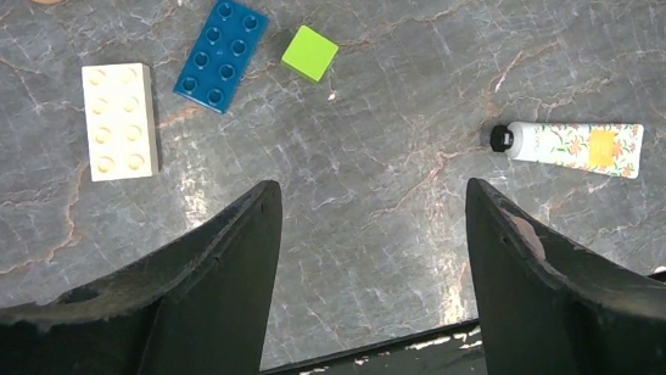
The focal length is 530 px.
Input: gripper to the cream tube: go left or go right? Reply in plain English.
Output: Hmm, right.
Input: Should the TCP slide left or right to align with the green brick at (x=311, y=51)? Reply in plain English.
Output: Left, no doubt.
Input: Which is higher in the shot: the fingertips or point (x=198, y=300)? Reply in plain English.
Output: In the shot, the fingertips appear higher than point (x=198, y=300).
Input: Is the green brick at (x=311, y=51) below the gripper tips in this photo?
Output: Nope.
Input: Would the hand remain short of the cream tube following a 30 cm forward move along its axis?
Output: nope
